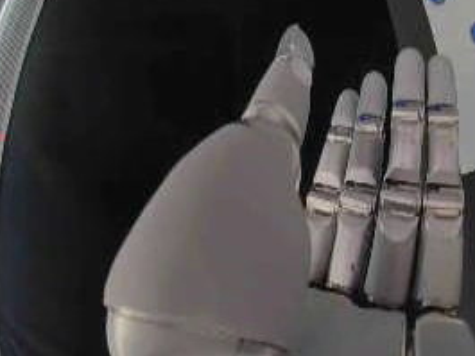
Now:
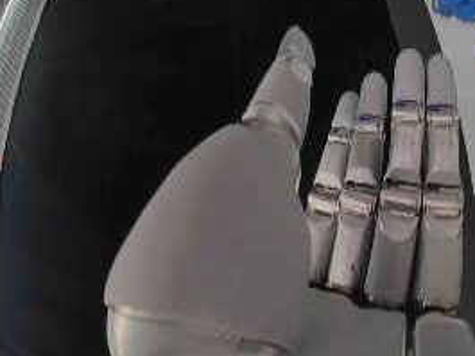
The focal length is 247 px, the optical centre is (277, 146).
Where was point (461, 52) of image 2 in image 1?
[449, 37]
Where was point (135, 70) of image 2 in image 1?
[136, 54]
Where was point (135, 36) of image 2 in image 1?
[136, 20]
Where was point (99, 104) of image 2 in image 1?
[100, 87]
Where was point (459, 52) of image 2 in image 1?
[448, 37]
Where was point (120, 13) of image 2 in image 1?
out of view
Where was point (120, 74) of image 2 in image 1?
[122, 57]
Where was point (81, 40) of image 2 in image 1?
[83, 24]
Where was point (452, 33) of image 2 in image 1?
[442, 19]
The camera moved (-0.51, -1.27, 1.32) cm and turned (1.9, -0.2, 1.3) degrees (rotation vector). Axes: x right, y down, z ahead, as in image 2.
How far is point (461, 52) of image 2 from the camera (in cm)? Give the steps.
Same point in image 1: (449, 37)
Lens distortion: too large to triangulate
Depth by eye ≈ 19.5 cm
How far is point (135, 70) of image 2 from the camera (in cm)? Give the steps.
Same point in image 1: (136, 54)
Lens distortion: too large to triangulate
Depth by eye ≈ 83.6 cm
